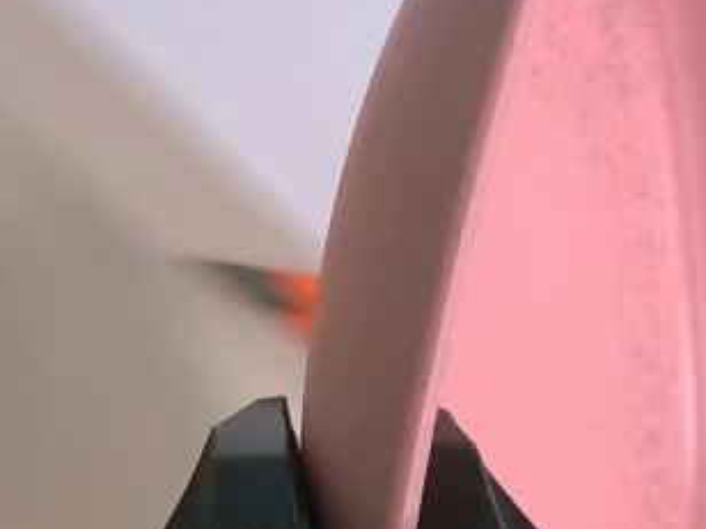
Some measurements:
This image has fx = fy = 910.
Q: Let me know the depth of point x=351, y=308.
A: The range from the camera to point x=351, y=308 is 0.076 m.
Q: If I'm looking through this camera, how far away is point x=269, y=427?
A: The distance from the camera to point x=269, y=427 is 0.080 m.
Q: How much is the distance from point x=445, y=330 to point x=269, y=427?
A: In the real scene, point x=445, y=330 and point x=269, y=427 are separated by 0.020 m, point to point.
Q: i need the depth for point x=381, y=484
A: Point x=381, y=484 lies at roughly 0.069 m from the camera.
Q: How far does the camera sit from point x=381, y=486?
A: As far as I can tell, point x=381, y=486 is 0.069 m from the camera.
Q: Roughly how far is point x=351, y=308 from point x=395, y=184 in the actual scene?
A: The vector from point x=351, y=308 to point x=395, y=184 has a length of 0.011 m.
